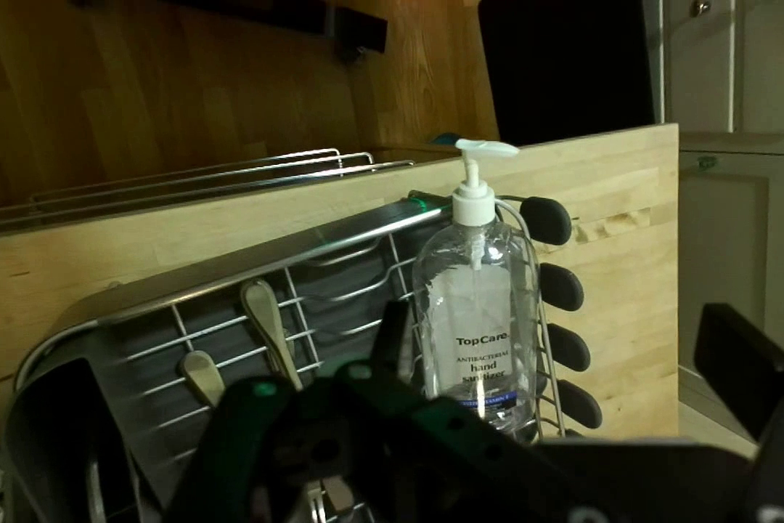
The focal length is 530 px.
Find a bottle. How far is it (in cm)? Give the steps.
Pixel: (474, 278)
Endpoints: (414, 290), (537, 287)
Span in pixels = √((537 - 414)² + (290 - 287)²) = 123 px
Real span ≈ 9.4 cm
Depth = focal length × real span / span in pixels = 530 × 9.4 / 123 = 40.5 cm
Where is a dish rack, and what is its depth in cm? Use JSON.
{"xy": [335, 269], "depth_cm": 42.4}
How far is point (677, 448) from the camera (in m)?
0.095
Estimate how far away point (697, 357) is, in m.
0.159
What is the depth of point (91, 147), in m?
1.121
